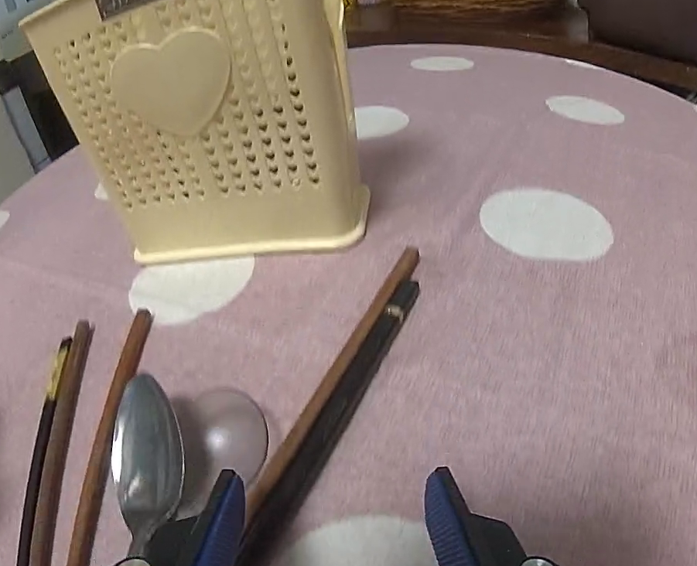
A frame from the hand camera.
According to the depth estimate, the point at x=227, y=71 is 18 centimetres from the camera.
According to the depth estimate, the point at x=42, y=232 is 33 centimetres from the camera.
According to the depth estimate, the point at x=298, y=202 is 22 centimetres from the camera.
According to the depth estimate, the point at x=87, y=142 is 21 centimetres from the camera.
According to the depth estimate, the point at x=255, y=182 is 22 centimetres from the camera.
